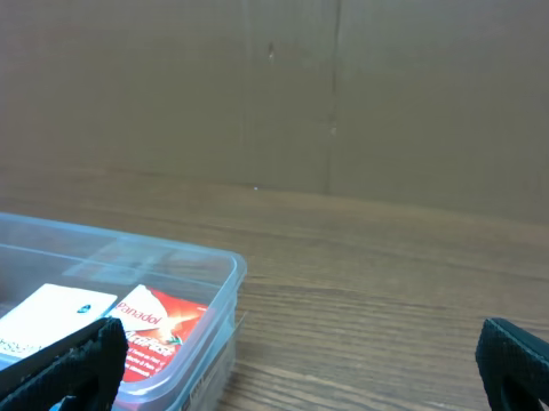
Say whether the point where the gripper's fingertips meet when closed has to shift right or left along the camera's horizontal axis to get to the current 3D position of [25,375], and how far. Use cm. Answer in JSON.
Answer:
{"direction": "left", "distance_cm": 4.9}

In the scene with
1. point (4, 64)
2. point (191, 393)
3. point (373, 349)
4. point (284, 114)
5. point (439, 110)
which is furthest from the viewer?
point (4, 64)

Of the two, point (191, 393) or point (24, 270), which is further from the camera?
point (24, 270)

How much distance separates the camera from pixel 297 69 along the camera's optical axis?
563 millimetres

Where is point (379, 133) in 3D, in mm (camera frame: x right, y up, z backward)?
(164, 113, -568)

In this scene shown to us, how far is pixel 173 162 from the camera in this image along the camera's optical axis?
27.88 inches

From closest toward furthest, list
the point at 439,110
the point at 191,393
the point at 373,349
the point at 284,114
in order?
the point at 191,393, the point at 373,349, the point at 439,110, the point at 284,114

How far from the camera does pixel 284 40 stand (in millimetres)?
551

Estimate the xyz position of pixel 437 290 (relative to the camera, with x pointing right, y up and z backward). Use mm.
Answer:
(182, -95, -402)

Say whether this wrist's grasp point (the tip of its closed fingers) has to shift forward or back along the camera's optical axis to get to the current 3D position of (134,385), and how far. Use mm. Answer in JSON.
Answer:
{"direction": "forward", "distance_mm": 93}

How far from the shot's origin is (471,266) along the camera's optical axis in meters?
0.442

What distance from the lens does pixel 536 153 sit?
0.511 metres

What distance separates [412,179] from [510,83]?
189 mm

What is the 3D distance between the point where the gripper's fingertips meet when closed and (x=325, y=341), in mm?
264

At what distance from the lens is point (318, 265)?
1.476 feet

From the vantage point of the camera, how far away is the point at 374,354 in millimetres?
324

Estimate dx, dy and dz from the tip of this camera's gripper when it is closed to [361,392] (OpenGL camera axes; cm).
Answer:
(6.5, -11.5, -19.6)

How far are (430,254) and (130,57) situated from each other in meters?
0.569

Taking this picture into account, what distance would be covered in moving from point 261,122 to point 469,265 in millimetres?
381

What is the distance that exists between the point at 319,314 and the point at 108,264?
204mm

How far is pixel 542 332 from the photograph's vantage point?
340 millimetres

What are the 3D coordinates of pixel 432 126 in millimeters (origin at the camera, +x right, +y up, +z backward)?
(238, 119, -539)

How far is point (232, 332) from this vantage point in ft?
0.916

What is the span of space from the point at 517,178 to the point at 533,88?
13.2 centimetres

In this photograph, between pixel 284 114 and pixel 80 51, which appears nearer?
pixel 284 114

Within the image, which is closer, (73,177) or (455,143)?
(455,143)

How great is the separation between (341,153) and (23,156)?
0.680 m
